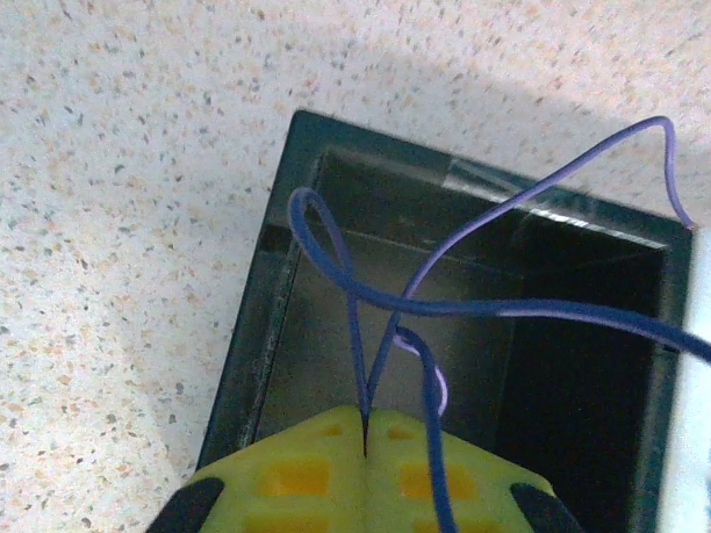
ok so the surface at 137,343 and the surface at 695,96, which one is further away from the camera in this shot
=> the surface at 695,96
What is the depth value of the surface at 320,364?
=> about 0.183m
From the viewpoint of this shot, is the surface at 56,369 under 0.1m away?
=> no
Taking depth into account, what's the distance between the surface at 320,364 and the surface at 56,369?
=> about 0.100m
what is distance between the surface at 52,196 and the surface at 695,96
=> about 0.305m
Range to the surface at 540,453?
=> about 0.158m
